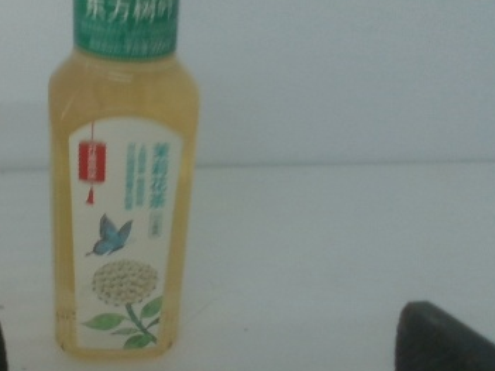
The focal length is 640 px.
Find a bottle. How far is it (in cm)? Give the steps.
Location: (121, 86)
Edge pixels: (51, 148), (193, 148)
Apparent span = 193 - 51 = 142 px
Actual span ≈ 5.7 cm
Distance from the camera = focal length * actual span / apparent span = 640 * 5.7 / 142 = 25.7 cm
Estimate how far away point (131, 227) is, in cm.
26.5
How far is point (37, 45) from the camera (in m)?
0.417
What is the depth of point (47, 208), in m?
0.424
